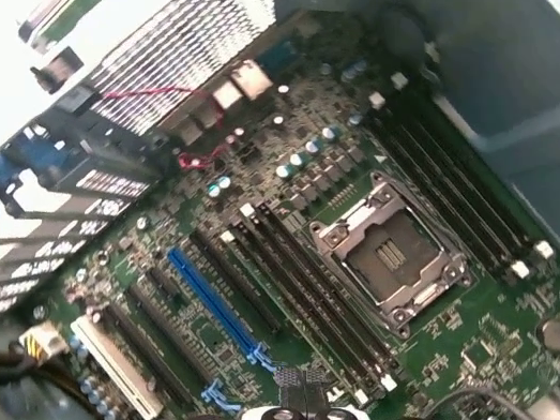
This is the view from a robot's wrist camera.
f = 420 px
Operator: Which is the more distant of point [496, 45] and the empty processor socket seen at [388, 256]? Tell me briefly.
Robot: Looks like the empty processor socket seen at [388, 256].
Operator: i need the depth for point [334, 223]
Give it in mm. Tell me briefly.
Robot: About 294 millimeters from the camera.
Operator: Point [536, 163] is how far from the camera in mm? Tell me briefly.
Robot: I'd say 245 millimeters.
Operator: which is nearer, point [228, 35] or point [23, 120]
Tell me briefly.
Robot: It looks like point [23, 120] is nearer.
Operator: is point [161, 4] closer than 350 millimeters to the camera
Write 1 for yes and 0 for no.
Robot: 1
Operator: Guess how far point [58, 103] is from the lens. Give it in mm. Tell me briefly.
Robot: It's about 161 millimeters away.
